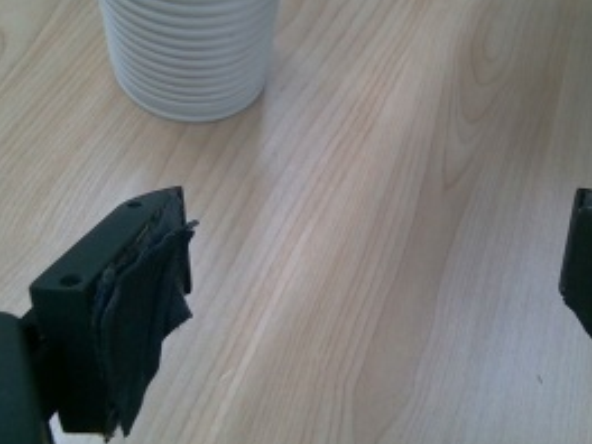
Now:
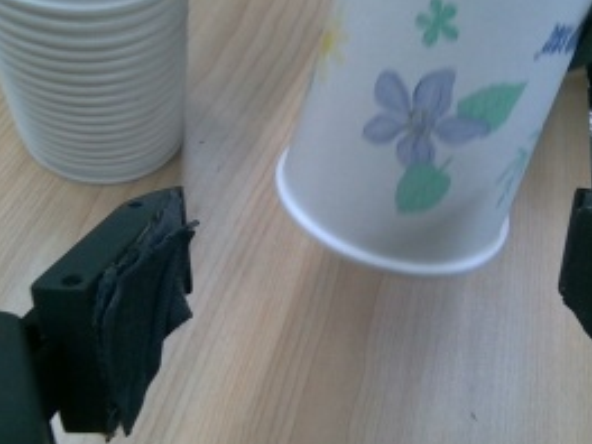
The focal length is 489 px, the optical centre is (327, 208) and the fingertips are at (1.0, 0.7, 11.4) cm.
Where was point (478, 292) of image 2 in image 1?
[551, 259]
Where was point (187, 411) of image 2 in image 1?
[261, 343]
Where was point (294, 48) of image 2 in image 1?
[376, 0]
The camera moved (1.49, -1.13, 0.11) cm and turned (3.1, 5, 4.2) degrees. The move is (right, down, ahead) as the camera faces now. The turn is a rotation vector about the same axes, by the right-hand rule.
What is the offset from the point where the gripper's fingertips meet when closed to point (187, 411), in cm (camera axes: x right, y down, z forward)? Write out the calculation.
In image 1: (261, 343)
Lens distortion: small
Without the rotation = (261, 343) rotated by (-3.1, -5, -4.2) degrees = (227, 380)
Parallax in x = 227 − 187 = 40 px
Pixels from centre = 227 − 327 = -100 px
Depth = (focal length × move right − pixels from centre × move ahead) / parallax = (489 × 1.49 − (-100) × 0.11) / 40 = (728.61 − (-11)) / 40 = 739.61 / 40 = 18.5 cm
Right of the camera = (x − centre x) × depth / focal length = (187 − 327) × 18.5 / 489 = -5.3 cm
Down from the camera = (y − centre y) × depth / focal length = (411 − 208) × 18.5 / 489 = 7.7 cm
From the fingertips = (right, down, depth) − fingertips = (-5.3, 7.7, 18.5) − (1.0, 0.7, 11.4) = (-6.3, 7.0, 7.1) cm
Between the fingers? no
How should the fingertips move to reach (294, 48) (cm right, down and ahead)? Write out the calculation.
In image 1: (376, 0)
Lens distortion: small
Without the rotation = (376, 0) rotated by (-3.1, -5, -4.2) degrees = (319, 30)
Parallax in x = 319 − 294 = 25 px
Pixels from centre = 319 − 327 = -8 px
Depth = (focal length × move right − pixels from centre × move ahead) / parallax = (489 × 1.49 − (-8) × 0.11) / 25 = (728.61 − (-0.88)) / 25 = 729.49 / 25 = 29.2 cm
Right of the camera = (x − centre x) × depth / focal length = (294 − 327) × 29.2 / 489 = -2.0 cm
Down from the camera = (y − centre y) × depth / focal length = (48 − 208) × 29.2 / 489 = -9.6 cm
From the fingertips = (right, down, depth) − fingertips = (-2.0, -9.6, 29.2) − (1.0, 0.7, 11.4) = (-3.0, -10.3, 17.8) cm
Between the fingers? no
